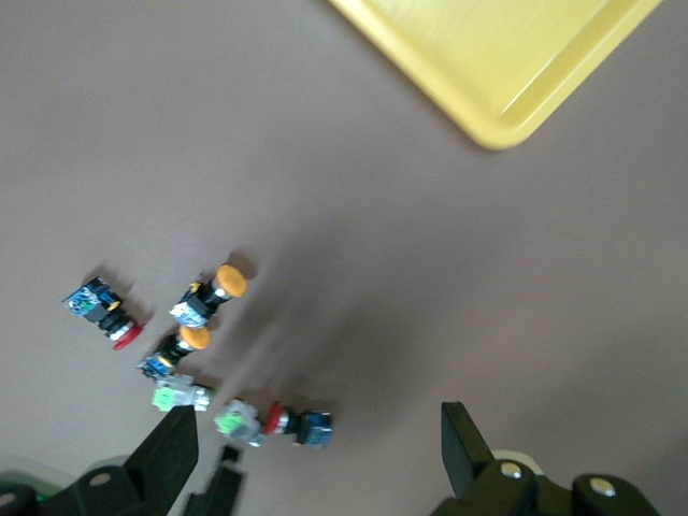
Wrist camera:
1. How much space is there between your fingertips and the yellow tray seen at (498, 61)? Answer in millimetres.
351
